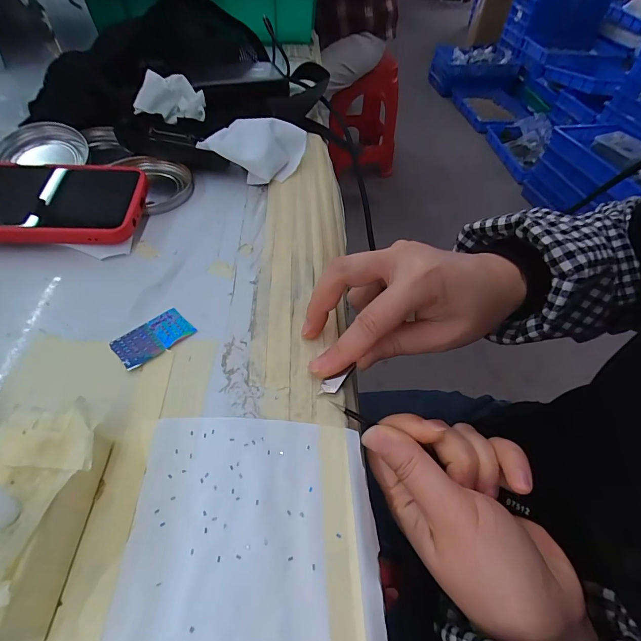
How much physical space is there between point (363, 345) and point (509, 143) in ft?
7.99

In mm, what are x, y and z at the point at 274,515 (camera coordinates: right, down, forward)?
(-22, 91, 167)

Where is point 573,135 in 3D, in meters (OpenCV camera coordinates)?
(1.137, -0.830, 1.607)

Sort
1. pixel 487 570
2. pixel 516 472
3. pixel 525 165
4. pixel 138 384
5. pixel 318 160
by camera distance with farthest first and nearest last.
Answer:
1. pixel 525 165
2. pixel 318 160
3. pixel 138 384
4. pixel 516 472
5. pixel 487 570

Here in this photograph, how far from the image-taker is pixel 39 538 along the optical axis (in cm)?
13.2

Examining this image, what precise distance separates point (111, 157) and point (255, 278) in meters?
0.24

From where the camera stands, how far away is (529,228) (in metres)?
0.23

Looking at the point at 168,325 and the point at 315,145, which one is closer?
the point at 168,325

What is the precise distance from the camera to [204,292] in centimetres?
25.1

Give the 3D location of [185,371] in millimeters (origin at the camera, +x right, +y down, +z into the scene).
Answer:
(-80, 30, 211)

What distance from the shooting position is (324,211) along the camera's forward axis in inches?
12.36

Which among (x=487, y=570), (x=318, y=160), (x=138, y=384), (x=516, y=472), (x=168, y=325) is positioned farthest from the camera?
(x=318, y=160)

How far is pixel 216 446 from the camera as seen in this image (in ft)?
0.61

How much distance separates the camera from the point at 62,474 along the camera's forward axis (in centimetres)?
14.2

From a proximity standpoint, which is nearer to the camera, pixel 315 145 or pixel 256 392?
pixel 256 392

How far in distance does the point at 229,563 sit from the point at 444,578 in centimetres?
9.8

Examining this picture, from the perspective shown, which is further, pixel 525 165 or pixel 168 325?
pixel 525 165

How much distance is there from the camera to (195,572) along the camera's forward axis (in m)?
0.15

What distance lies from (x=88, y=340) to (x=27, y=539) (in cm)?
12.0

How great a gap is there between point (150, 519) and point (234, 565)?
0.144ft

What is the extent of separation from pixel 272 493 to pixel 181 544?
0.04 metres

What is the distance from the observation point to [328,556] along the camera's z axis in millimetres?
158

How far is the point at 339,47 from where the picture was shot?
138.1cm
